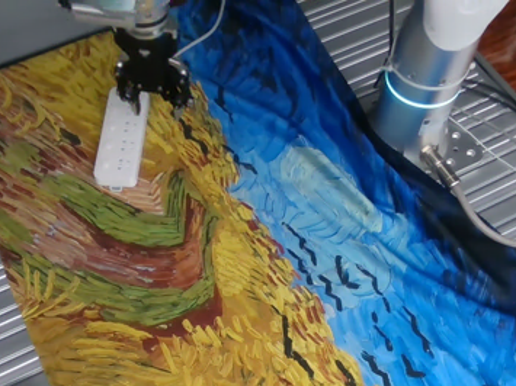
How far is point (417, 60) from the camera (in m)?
1.008
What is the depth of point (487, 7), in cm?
90.6
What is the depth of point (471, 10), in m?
0.907
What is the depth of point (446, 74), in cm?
101.9
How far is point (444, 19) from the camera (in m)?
0.920
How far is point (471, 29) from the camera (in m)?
0.942
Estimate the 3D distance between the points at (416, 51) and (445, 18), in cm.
8.6
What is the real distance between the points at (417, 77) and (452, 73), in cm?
5.2
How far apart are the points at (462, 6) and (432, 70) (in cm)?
12.5
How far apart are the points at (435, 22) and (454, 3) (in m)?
0.041
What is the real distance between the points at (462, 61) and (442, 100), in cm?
8.2
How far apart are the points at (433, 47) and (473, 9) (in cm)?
8.2
